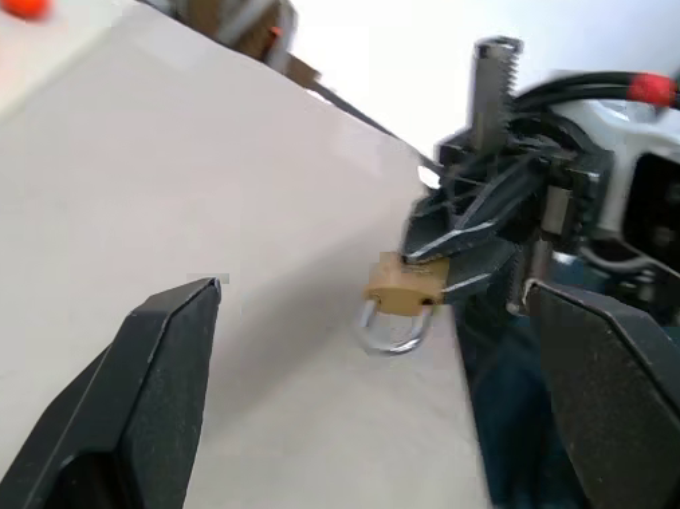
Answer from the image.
* **distance from camera to the surface at (427, 441):** 34 centimeters
* **closer to camera (the surface at (326, 489) vs the surface at (374, 284)):** The surface at (374, 284)
* **range delta the surface at (59, 58) minus the surface at (581, 241):** 24 centimeters
* **the surface at (443, 358) range from camera:** 40 centimeters
* **measured depth of the surface at (252, 442):** 27 centimeters
* **the surface at (252, 442) / the surface at (443, 358) distance:** 18 centimeters
